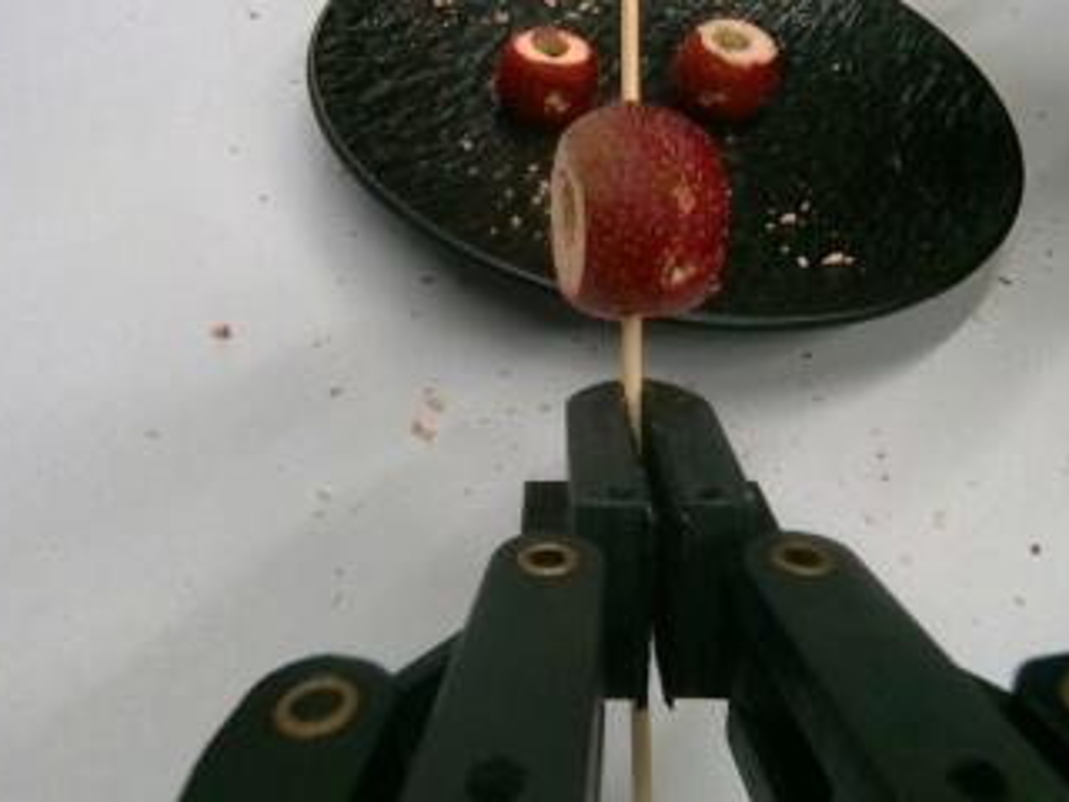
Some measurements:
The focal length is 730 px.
The cored red fruit at <639, 208> is approximately 21 mm in width.
Looking at the cored red fruit at <639, 208> and the black plate, the one further back is the black plate.
